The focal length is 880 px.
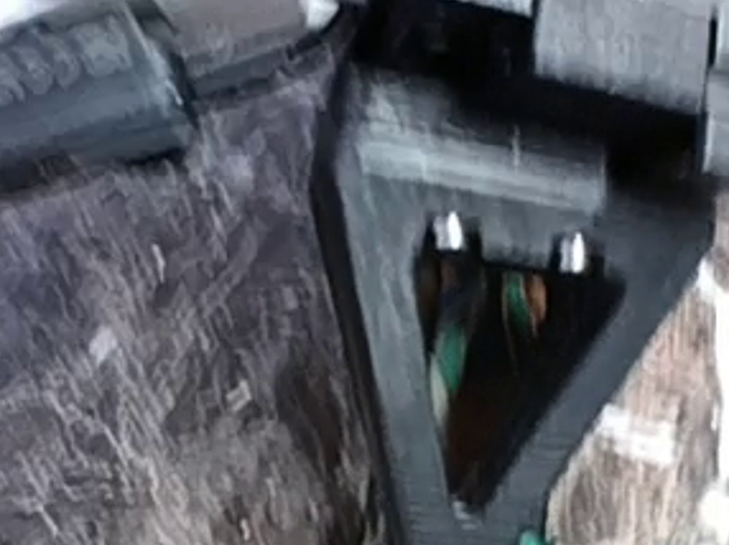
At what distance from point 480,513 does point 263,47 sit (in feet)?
0.297

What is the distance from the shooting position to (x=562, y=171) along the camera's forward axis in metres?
0.137

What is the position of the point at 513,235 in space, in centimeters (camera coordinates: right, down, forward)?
(2.4, -0.6, 13.7)

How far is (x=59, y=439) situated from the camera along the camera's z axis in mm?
204

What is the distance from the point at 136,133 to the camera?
0.447 feet

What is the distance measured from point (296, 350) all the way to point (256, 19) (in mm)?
93

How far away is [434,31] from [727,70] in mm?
43

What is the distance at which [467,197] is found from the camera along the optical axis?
0.136 meters

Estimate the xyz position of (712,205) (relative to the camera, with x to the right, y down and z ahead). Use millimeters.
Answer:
(59, -12, 141)

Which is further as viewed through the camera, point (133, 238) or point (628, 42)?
point (133, 238)

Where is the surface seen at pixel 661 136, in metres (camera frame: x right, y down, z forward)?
(0.044, -0.021, 0.125)

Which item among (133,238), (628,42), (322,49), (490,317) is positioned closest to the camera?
(628,42)

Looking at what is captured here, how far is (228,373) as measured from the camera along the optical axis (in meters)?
0.216

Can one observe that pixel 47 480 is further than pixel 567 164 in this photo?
Yes

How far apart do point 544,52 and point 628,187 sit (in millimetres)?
39

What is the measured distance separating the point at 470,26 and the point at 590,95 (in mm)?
19

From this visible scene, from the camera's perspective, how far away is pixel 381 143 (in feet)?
0.440

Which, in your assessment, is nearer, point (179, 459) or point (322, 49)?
point (322, 49)

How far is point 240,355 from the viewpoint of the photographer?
0.219 m

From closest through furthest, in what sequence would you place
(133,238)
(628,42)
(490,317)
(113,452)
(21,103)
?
(628,42) < (21,103) < (490,317) < (113,452) < (133,238)

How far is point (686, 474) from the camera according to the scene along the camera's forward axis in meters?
0.195

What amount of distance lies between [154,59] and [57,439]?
0.110 metres

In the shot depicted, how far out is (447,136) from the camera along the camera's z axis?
13.5cm
